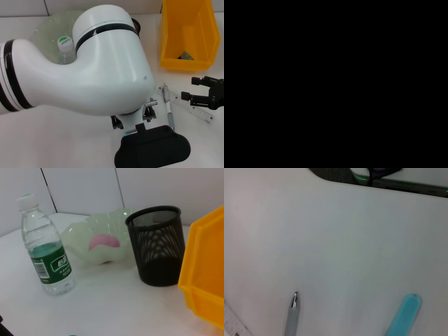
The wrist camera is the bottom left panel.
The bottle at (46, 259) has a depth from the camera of 15.9 in.
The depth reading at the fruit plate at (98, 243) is 18.8 in.
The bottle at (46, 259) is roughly 2.2 in across.
